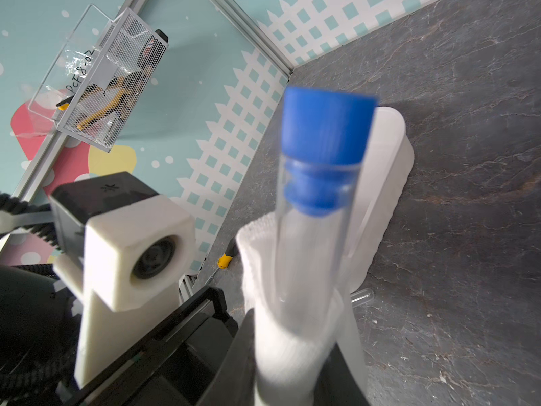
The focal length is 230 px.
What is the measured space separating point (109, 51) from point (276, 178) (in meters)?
0.401

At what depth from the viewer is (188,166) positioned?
69.1cm

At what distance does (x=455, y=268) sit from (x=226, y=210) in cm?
64.8

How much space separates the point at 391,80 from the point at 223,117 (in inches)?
19.48

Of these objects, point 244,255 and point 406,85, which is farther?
point 406,85

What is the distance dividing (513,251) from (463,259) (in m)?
0.038

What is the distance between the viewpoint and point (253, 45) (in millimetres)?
725

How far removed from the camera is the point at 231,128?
29.02 inches

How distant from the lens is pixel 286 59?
2.487ft

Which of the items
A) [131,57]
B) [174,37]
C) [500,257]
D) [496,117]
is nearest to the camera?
[500,257]

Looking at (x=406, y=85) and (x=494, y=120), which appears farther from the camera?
(x=406, y=85)

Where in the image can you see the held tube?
(309, 246)

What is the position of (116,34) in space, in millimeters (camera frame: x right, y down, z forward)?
(-289, -297, 434)

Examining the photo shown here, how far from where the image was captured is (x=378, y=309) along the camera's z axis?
0.877 feet

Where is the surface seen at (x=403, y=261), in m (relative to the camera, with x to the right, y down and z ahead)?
(0.159, 0.064, 0.265)

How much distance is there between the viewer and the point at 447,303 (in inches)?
8.64

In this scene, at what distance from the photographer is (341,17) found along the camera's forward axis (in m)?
0.530

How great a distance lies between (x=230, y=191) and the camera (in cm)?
77.2
